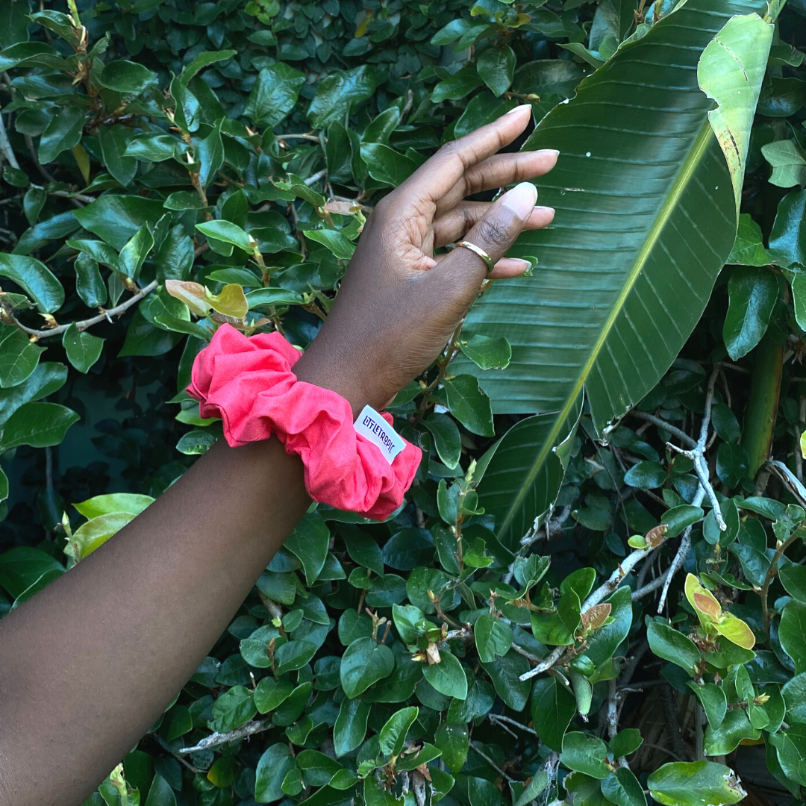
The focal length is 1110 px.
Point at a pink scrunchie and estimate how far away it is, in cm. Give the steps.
Position in the image: (298, 422)
Edges: (204, 349), (401, 502)
Size in the image = √((401 − 204)² + (502 − 349)²) = 249 px
Real size ≈ 11.9 cm
Depth = focal length × real size ÷ size in the image = 1110 × 11.9 ÷ 249 = 53.0 cm
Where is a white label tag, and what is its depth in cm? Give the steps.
Position in the image: (379, 433)
Edges: (360, 413), (398, 453)
Size in the image = √((398 − 360)² + (453 − 413)²) = 55 px
Real size ≈ 2.8 cm
Depth = focal length × real size ÷ size in the image = 1110 × 2.8 ÷ 55 = 56.5 cm
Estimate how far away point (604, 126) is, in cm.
64.9
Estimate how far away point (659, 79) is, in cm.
63.2
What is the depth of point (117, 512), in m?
0.625
